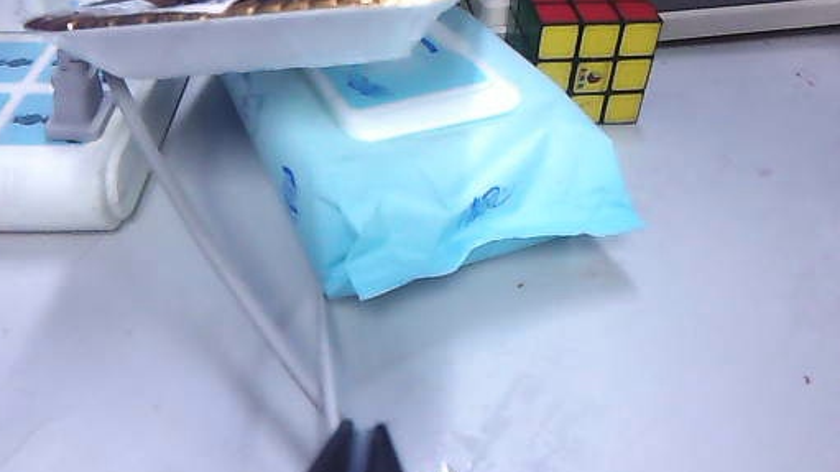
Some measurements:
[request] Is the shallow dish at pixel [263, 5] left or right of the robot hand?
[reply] left
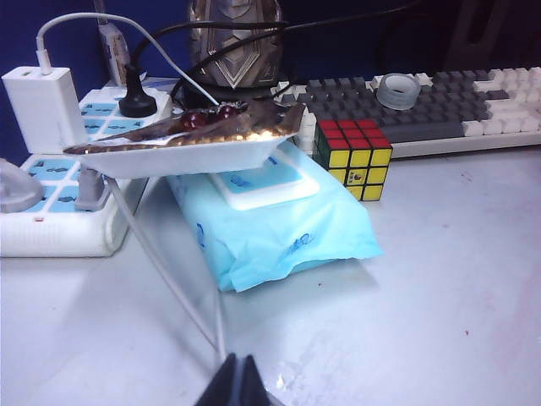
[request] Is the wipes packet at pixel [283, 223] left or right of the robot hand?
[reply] right
